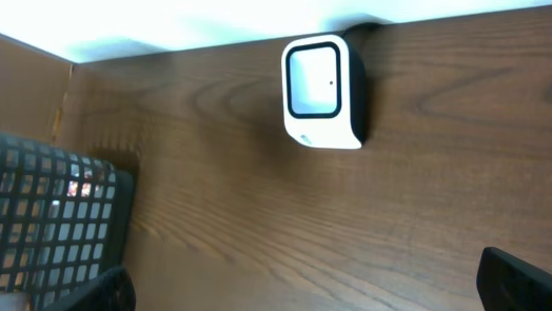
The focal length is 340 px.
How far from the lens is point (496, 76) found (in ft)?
1.155

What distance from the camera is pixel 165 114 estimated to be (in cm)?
67.8

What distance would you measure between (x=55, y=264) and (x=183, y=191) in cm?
22.9

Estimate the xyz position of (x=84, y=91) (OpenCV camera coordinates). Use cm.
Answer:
(-48.9, -16.4, 90.1)

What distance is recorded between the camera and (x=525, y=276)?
7.1cm

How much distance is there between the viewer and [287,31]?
1.705 feet

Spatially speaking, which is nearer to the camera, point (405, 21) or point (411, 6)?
point (411, 6)

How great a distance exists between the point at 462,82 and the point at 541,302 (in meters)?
0.359

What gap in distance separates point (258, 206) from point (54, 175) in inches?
13.28

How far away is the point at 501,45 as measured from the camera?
355mm

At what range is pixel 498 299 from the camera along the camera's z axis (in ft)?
0.266

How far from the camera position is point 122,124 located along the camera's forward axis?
76.3cm

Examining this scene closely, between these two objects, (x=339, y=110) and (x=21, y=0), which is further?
(x=21, y=0)

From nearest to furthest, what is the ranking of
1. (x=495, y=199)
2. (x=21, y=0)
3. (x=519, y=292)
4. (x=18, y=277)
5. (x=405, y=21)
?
(x=519, y=292) < (x=495, y=199) < (x=405, y=21) < (x=18, y=277) < (x=21, y=0)

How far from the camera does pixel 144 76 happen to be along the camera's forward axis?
2.458ft

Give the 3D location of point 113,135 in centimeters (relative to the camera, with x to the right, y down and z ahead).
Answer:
(-36.0, -4.4, 77.8)

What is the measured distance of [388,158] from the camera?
1.327ft

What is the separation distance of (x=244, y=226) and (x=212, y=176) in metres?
0.109

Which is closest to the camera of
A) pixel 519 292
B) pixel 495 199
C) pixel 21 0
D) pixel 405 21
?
pixel 519 292

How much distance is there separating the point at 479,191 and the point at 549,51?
157mm

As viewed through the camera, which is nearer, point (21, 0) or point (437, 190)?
point (437, 190)

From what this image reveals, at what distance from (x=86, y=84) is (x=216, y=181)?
1.831ft

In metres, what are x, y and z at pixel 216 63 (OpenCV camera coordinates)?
(-0.105, -0.164, 0.620)
